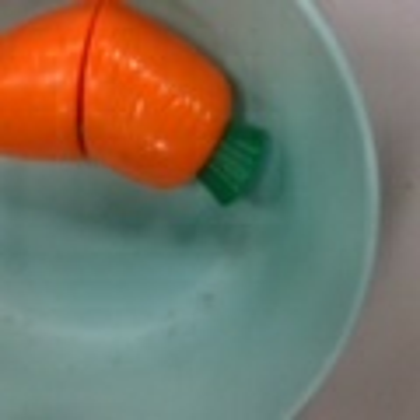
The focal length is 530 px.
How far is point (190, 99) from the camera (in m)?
0.11
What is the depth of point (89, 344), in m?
0.15
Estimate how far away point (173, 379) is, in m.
0.14
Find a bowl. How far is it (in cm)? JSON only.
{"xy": [120, 299], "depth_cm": 15.3}
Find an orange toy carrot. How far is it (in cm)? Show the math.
Location: (106, 82)
Edges: (118, 171), (150, 24)
Size in pixels = sqrt((150 - 118)**2 + (171 - 24)**2) = 150 px
Real size ~ 3.2 cm
Depth = focal length * real size / size in pixels = 530 * 3.2 / 150 = 11.3 cm
